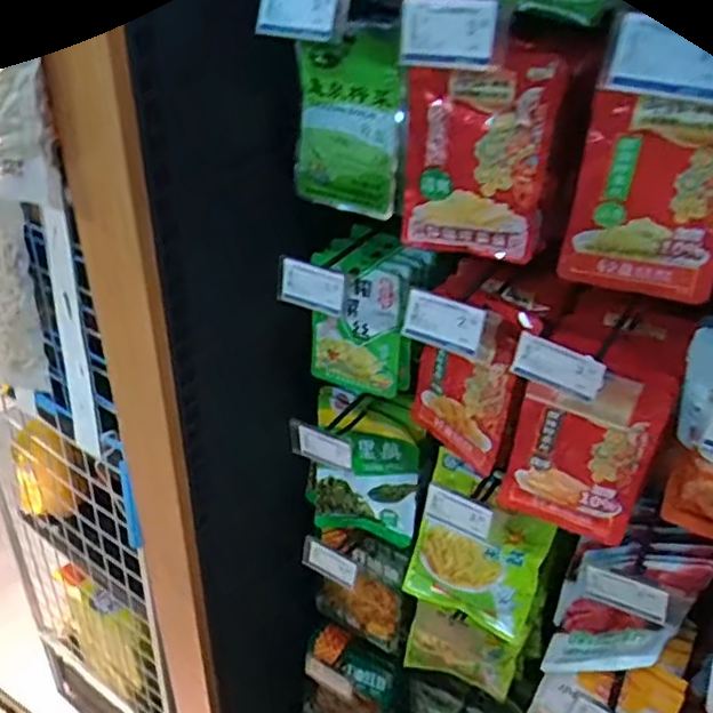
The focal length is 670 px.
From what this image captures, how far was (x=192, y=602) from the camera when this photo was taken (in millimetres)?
829

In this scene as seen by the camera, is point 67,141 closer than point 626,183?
No

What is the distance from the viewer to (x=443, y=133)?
1.783 feet

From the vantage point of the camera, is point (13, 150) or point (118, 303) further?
point (118, 303)

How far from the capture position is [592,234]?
1.723 feet

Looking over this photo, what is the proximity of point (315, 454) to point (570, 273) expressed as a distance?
341mm

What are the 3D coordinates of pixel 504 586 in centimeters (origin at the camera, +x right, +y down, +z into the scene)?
(16.8, 26.2, 76.0)

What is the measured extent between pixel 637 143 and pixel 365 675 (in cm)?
88.6

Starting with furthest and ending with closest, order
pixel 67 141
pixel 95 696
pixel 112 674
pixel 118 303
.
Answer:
pixel 95 696 → pixel 112 674 → pixel 118 303 → pixel 67 141

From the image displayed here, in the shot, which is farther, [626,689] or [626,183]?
[626,689]

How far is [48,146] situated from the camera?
54.7 cm

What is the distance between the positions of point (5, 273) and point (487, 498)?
1.890 feet

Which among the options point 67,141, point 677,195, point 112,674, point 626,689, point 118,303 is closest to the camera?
point 677,195

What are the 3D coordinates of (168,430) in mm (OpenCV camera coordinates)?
(-190, 75, 677)

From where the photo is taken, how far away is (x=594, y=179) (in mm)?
501

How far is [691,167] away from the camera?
18.88 inches

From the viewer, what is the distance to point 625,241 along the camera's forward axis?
1.703 feet

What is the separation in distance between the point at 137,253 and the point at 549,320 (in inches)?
16.02

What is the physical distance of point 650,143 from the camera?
18.60 inches

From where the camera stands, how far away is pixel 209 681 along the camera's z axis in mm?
932

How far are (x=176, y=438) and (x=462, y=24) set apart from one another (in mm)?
465

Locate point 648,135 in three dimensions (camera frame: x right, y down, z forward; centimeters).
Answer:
(20.6, -15.6, 47.2)

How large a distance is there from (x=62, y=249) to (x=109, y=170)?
17.0 cm
